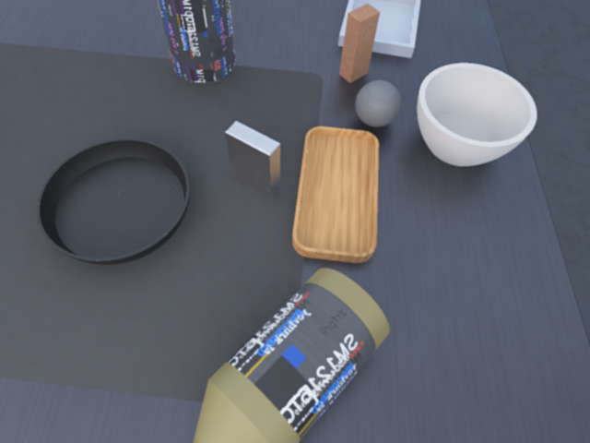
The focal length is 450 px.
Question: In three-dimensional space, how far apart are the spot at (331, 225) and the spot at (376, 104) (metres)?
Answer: About 0.122 meters.

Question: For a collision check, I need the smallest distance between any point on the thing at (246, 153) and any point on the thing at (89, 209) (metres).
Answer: About 0.037 meters.

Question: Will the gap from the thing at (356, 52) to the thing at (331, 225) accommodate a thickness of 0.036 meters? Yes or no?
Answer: Yes.

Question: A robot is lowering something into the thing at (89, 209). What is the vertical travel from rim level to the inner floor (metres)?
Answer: About 0.017 meters.

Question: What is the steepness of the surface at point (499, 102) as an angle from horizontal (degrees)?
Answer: About 71°.

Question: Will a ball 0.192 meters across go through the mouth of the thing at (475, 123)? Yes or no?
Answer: No.

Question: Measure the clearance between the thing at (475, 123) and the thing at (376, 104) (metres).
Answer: About 0.016 meters.

